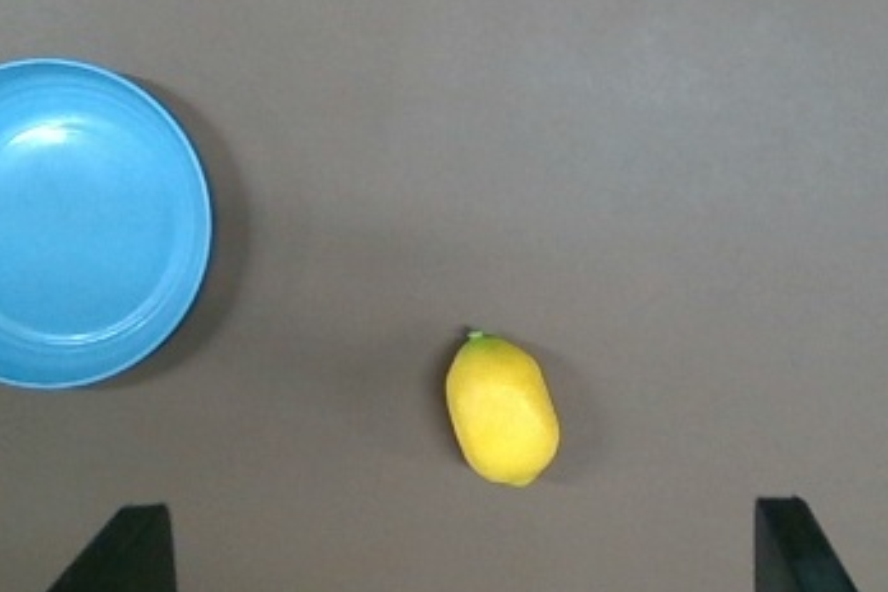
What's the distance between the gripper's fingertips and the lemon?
About 401 millimetres
